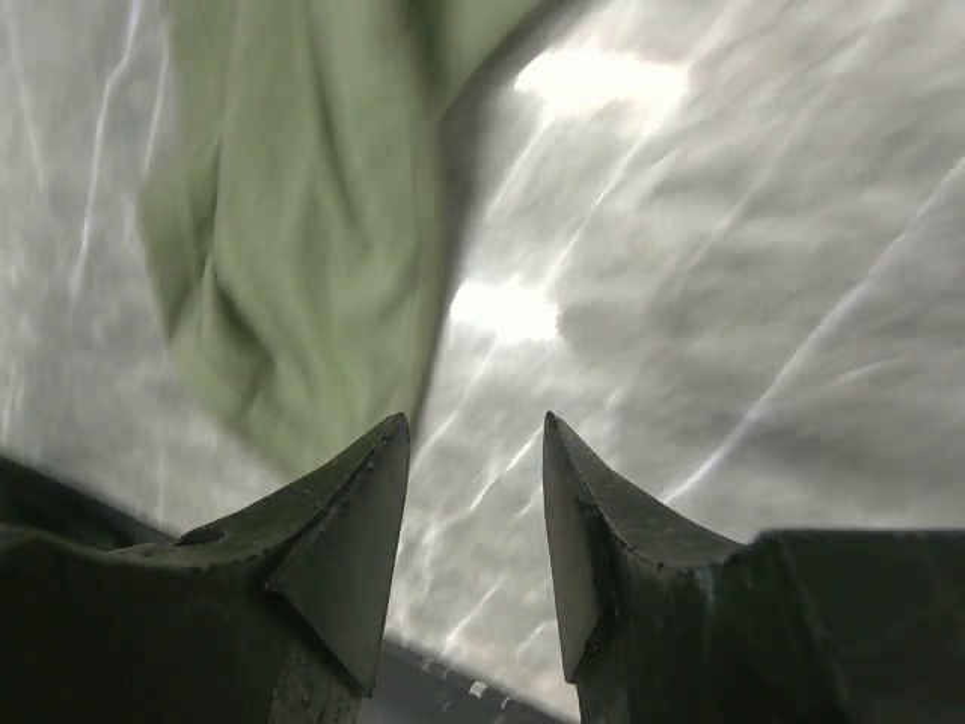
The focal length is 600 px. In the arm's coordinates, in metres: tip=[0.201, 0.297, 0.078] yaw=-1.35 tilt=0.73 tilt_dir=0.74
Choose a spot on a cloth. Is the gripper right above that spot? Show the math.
Cloth: at (293, 217)
Spot straight below the gripper: (557, 367)
Error right in the image ≈ -0.109 m
Error up in the image ≈ 0.050 m
Image right, in the arm's axes = (cos(yaw), sin(yaw)) = (cos(-1.35), sin(-1.35)) = (0.219, -0.976)
Image up, in the arm's axes = (-sin(yaw), cos(yaw)) = (0.976, 0.219)
Move = error right · image right + error up · image up = -0.109 · (0.219, -0.976) + 0.050 · (0.976, 0.219) = (0.025, 0.117) m
Goal = tip + move = (0.201, 0.297) + (0.025, 0.117) = (0.226, 0.414) m
Length of the move = √(0.025² + 0.117²) = 0.120 m
Lined up (within 0.02 m)? 0.120 ≥ 0.02, so no
